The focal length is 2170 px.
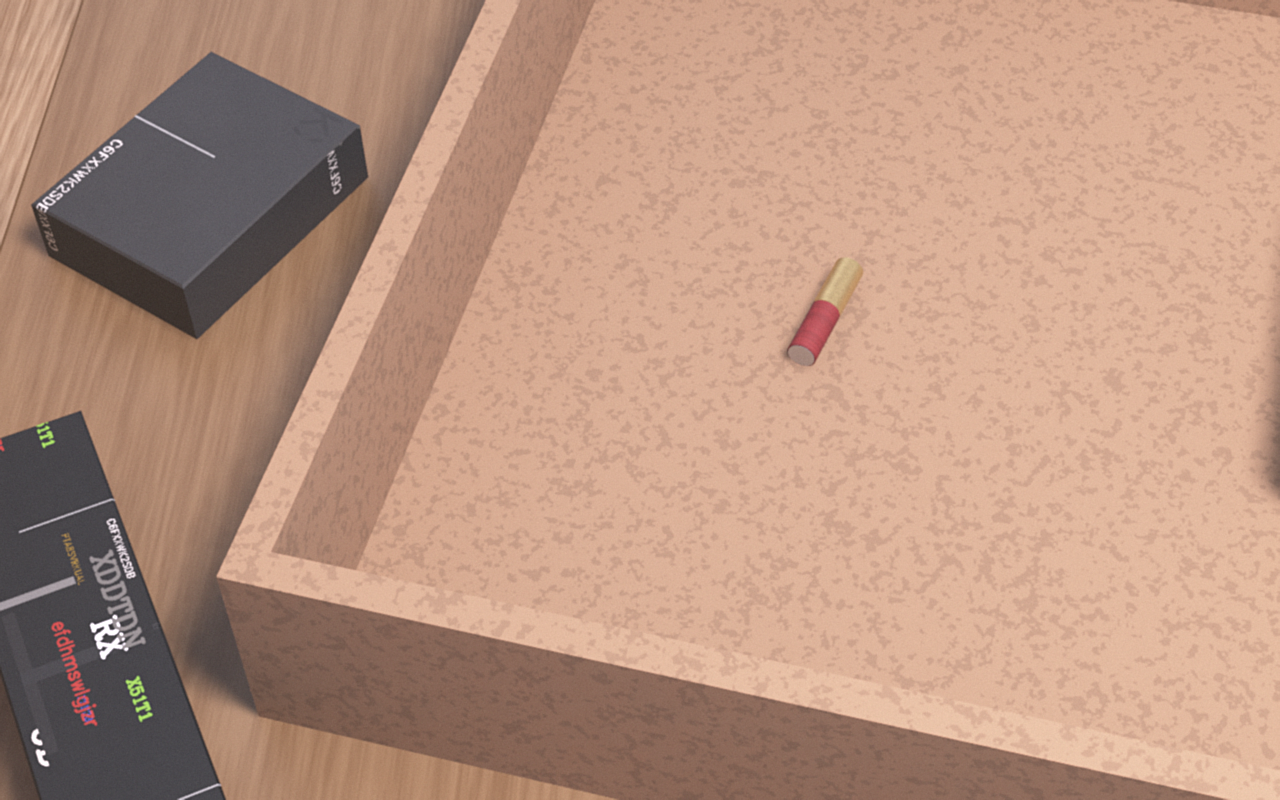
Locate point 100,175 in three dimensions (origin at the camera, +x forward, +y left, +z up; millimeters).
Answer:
(761, 190, 79)

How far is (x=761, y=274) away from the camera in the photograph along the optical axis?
29.92 inches

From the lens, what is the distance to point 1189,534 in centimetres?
68.7

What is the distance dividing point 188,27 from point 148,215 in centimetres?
13.2

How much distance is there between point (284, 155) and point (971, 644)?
29.7 centimetres

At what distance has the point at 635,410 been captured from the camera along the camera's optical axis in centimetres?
72.3

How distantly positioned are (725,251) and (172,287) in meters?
0.192

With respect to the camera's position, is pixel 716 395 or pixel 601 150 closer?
pixel 716 395

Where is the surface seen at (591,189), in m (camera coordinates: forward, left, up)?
(0.787, 0.018, 0.077)

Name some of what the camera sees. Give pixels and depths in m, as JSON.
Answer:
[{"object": "box", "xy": [202, 193], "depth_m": 0.755}]

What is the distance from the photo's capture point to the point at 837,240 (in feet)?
2.524

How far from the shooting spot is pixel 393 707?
628 mm

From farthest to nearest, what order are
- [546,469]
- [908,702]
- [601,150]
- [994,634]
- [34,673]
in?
[601,150] > [546,469] > [994,634] > [34,673] > [908,702]

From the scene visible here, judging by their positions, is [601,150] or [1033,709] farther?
[601,150]

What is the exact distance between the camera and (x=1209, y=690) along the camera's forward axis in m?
0.651

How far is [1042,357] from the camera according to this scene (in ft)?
2.408

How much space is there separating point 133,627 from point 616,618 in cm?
14.6

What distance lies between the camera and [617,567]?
68.3cm
